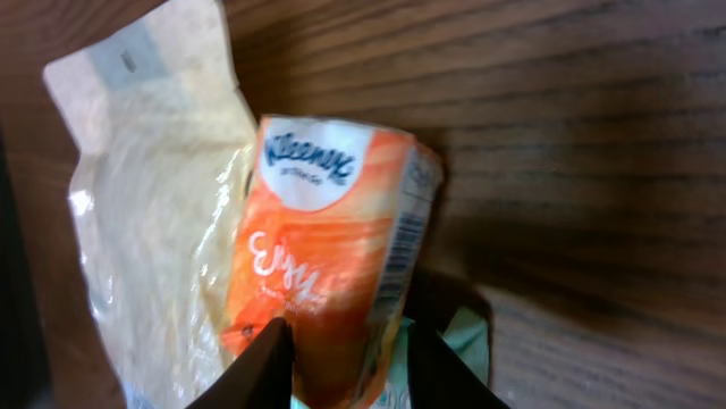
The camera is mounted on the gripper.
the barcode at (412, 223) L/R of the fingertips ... right
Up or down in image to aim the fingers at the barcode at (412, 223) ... up
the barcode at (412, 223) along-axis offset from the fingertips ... 0.9 centimeters
